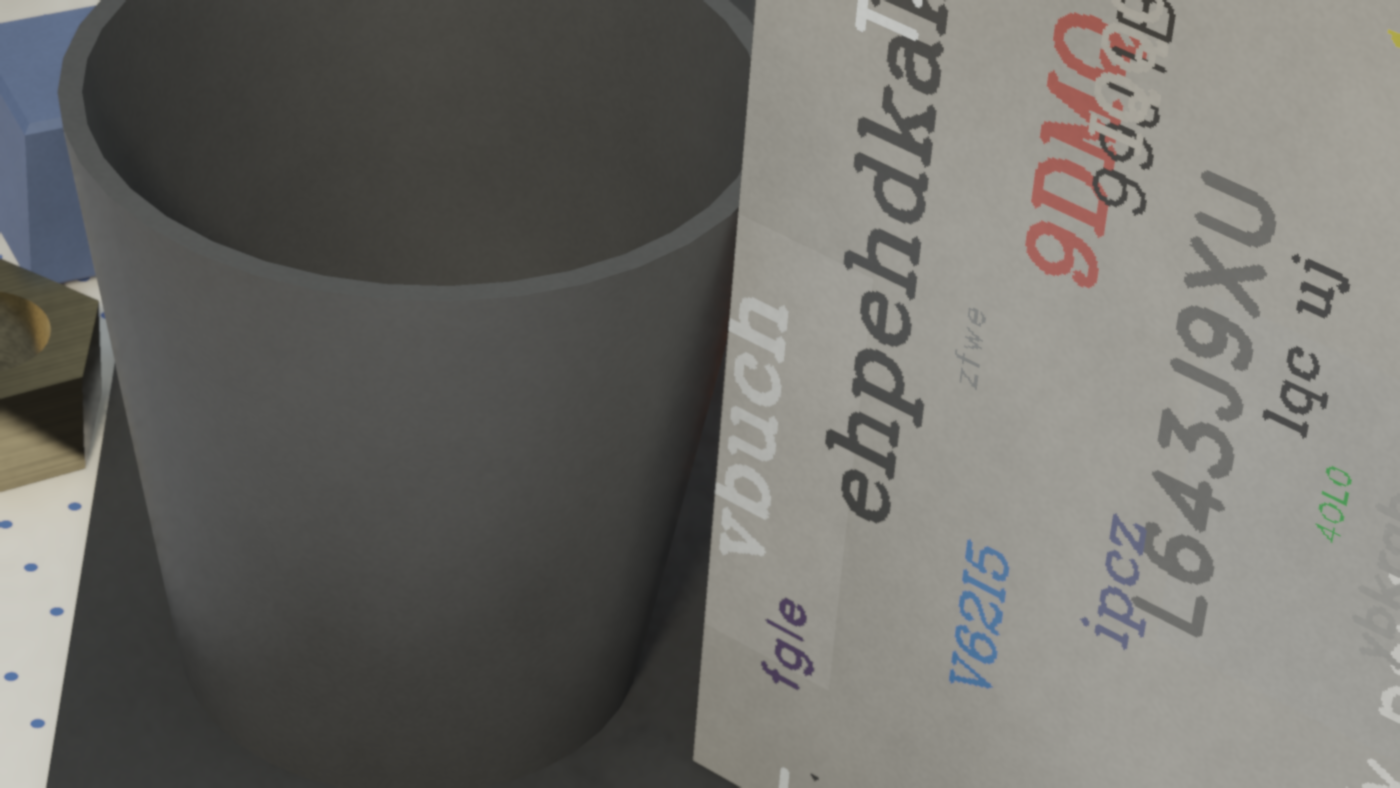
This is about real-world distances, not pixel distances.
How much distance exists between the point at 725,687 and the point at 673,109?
76mm

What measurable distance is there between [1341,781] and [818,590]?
2.95 inches

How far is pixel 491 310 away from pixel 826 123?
0.04m

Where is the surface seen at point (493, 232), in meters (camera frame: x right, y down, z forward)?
(-0.029, -0.022, 0.565)

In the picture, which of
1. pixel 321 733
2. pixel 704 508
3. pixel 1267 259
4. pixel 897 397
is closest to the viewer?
pixel 1267 259

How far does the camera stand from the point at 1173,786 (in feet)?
1.62

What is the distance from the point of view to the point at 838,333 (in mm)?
492

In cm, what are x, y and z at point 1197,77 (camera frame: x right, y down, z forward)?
(5.3, -3.4, 44.0)

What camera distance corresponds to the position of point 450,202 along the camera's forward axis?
0.56 metres

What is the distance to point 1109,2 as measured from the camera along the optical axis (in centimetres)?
44.3

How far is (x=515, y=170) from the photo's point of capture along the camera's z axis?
559 millimetres

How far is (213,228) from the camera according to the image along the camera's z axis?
0.55 meters

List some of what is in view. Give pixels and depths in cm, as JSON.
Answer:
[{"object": "cup", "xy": [412, 436], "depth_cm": 49.0}]

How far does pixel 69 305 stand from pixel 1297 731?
0.21 meters

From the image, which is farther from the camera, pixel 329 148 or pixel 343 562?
pixel 329 148

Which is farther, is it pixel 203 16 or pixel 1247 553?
pixel 203 16

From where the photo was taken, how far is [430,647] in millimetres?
518

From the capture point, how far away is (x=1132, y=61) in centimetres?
44.4
